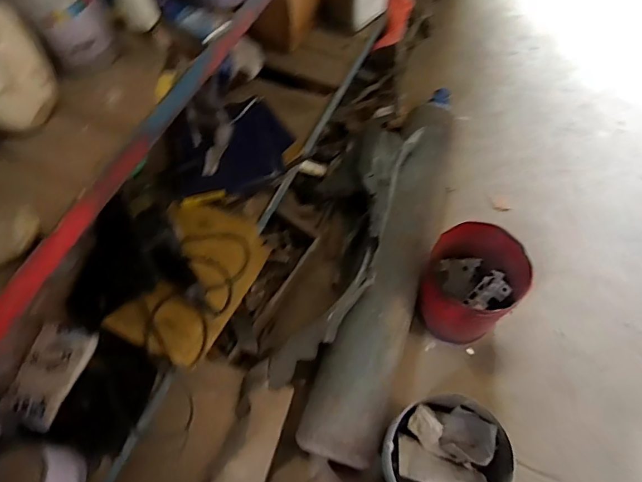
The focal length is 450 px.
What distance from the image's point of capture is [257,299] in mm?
1229

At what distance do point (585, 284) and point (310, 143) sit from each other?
45.14 inches

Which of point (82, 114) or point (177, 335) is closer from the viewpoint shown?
point (82, 114)

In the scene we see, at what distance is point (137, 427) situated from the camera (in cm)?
82.0

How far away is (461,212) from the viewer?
1582 millimetres

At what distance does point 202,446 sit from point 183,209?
0.540 m

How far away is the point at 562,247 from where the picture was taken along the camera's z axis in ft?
5.427

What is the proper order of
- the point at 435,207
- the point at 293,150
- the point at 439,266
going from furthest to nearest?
the point at 435,207, the point at 439,266, the point at 293,150

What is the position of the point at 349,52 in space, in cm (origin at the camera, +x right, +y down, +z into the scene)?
(8.2, -54.3, 126.0)

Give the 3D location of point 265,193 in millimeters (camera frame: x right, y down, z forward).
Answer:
(-127, -110, 1033)

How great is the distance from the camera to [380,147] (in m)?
1.505

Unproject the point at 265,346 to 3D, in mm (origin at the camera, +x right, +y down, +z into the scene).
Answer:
(-164, 315, 1359)

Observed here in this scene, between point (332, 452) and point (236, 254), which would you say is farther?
point (332, 452)

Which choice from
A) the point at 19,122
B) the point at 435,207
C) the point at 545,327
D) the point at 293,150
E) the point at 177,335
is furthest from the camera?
the point at 435,207

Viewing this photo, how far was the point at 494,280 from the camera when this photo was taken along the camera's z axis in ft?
4.250

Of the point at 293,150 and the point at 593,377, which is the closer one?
the point at 293,150

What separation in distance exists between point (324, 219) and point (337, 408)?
2.023 feet

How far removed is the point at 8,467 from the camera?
2.274ft

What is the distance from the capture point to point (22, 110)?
1.692 ft

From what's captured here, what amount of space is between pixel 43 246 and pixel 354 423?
0.857m

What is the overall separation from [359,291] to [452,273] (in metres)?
0.327

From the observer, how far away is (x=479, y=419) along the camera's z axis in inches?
41.87

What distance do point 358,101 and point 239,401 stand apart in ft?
3.781
